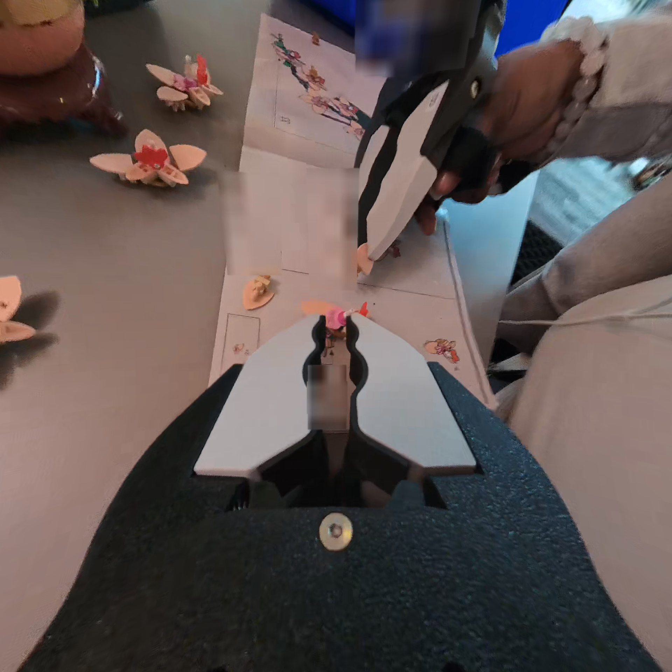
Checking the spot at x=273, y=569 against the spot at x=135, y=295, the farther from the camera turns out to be the spot at x=135, y=295.
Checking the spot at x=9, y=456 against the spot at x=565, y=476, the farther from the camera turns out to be the spot at x=565, y=476.
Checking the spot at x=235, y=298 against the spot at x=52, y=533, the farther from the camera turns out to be the spot at x=235, y=298.
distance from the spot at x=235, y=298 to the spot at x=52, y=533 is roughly 118mm
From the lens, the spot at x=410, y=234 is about 230mm away.
